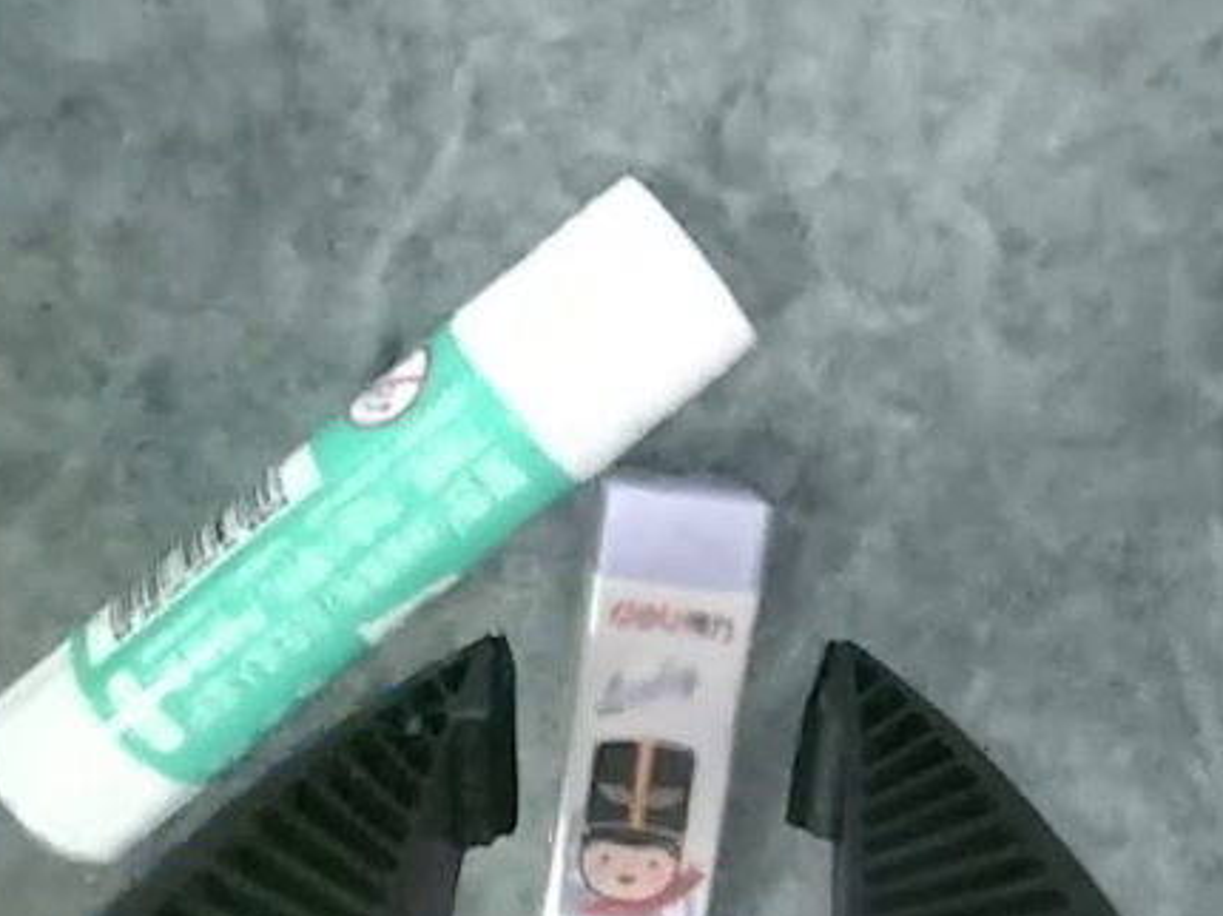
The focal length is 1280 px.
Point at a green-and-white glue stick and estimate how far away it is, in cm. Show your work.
Location: (612, 322)
Edge pixels: (13, 810), (700, 253)
Span in pixels = √((700 − 13)² + (810 − 253)²) = 884 px
Real span ≈ 8.1 cm
Depth = focal length × real span ÷ span in pixels = 1280 × 8.1 ÷ 884 = 11.7 cm
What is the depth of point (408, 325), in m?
0.133
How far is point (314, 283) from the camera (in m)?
0.134
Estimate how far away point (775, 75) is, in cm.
13.2
